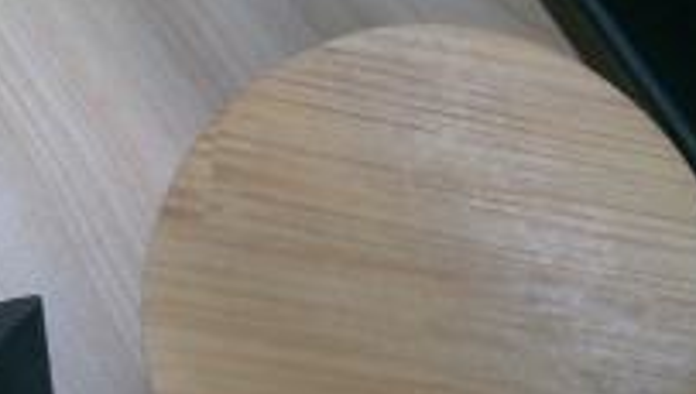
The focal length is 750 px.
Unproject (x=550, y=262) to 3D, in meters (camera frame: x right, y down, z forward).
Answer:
(0.023, 0.008, 0.085)

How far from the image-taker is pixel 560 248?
0.281ft

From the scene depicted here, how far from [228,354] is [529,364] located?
33 millimetres

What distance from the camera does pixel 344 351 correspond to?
79 millimetres

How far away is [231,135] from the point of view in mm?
84

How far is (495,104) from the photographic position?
9.0cm

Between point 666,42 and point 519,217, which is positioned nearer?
point 519,217

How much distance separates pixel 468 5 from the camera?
0.629ft

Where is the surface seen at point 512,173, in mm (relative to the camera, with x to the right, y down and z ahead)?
(19, -3, 88)

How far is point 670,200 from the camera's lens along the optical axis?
89 mm

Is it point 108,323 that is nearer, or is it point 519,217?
point 519,217

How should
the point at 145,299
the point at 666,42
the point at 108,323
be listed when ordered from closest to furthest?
the point at 145,299
the point at 108,323
the point at 666,42

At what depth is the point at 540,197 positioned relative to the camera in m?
0.087

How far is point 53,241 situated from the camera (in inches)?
6.37

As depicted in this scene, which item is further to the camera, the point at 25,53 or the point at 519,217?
the point at 25,53

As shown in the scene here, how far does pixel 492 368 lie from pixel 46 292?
11.3 centimetres

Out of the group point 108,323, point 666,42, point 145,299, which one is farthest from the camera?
point 666,42

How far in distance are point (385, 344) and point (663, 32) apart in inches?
5.23

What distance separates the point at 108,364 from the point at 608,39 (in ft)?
0.431

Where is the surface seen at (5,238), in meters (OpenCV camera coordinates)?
(-0.075, 0.009, 0.161)

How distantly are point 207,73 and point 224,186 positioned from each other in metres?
0.101

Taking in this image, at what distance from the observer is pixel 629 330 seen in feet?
0.275
